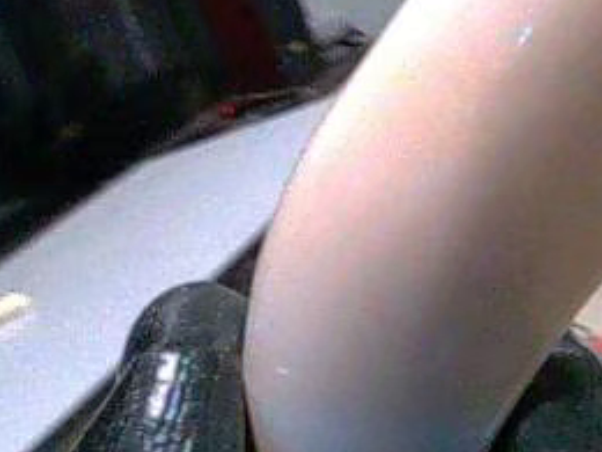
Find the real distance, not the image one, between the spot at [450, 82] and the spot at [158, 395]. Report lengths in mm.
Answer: approx. 29 mm
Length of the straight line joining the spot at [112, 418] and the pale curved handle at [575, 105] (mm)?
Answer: approx. 37 mm
